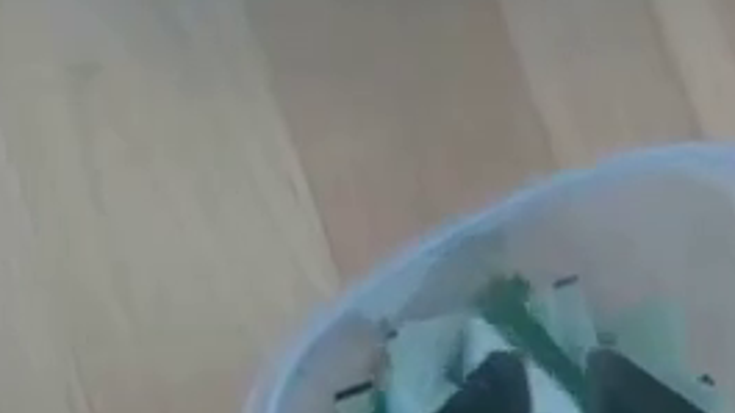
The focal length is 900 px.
> Distance of the surface at (x=511, y=59) from the lens, in cm?
Roughly 17.7 centimetres.
> Distance of the surface at (x=553, y=9) from the lens, in cm?
Roughly 18.1 centimetres.
> Distance of the surface at (x=184, y=325) from the lens, in cm?
Roughly 15.7 centimetres.
